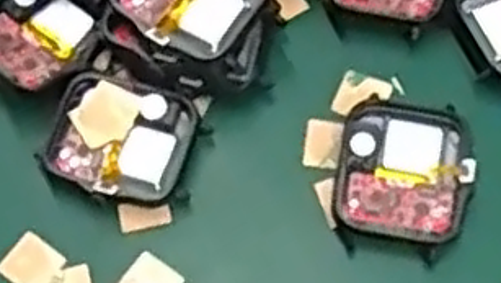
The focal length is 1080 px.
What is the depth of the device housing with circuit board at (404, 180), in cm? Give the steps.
Opposite edges: (426, 108), (426, 261)
Real span ~ 4.5 cm
Apparent span = 261 - 108 = 153 px
Distance from the camera = focal length * real span / apparent span = 1080 * 4.5 / 153 = 31.8 cm
